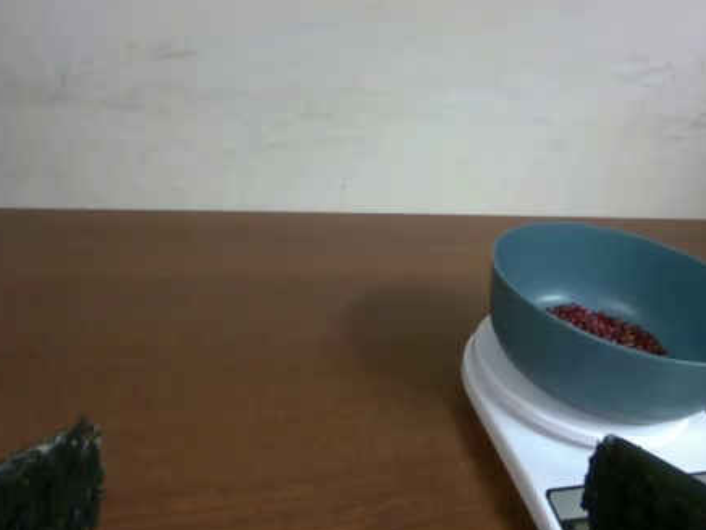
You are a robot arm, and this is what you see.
Which one's nearer, pixel column 39, row 117 or pixel column 433, row 471? Answer in a sentence.

The closer one is pixel column 433, row 471.

Find the difference in distance from the camera, pixel column 189, row 168 versus the bowl at column 629, row 314. Give it in cm. Roughly is fine. Tell me briefly.

Around 20 cm deeper.

Checking: how far is pixel column 341, row 131 from my camera right now (cm)? Roughly is fine. Tell me briefly.

Somewhere near 60 cm.

How far off is pixel column 39, row 117 from the bowl at column 629, row 314 (cm)? Roughly is fine. Tell me briefly.

Just about 58 cm.

